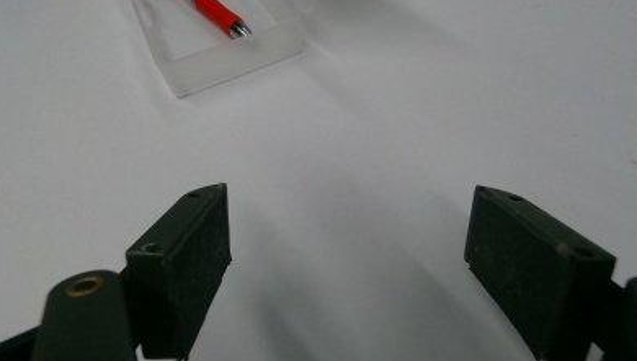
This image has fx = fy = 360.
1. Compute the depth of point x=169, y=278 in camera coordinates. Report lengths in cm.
6.2
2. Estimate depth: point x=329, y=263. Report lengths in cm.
12.1
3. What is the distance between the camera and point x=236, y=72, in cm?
17.4
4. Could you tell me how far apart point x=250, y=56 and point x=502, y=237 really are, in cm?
13.8
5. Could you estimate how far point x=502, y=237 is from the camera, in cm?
8.3
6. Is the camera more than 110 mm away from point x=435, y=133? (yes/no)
yes
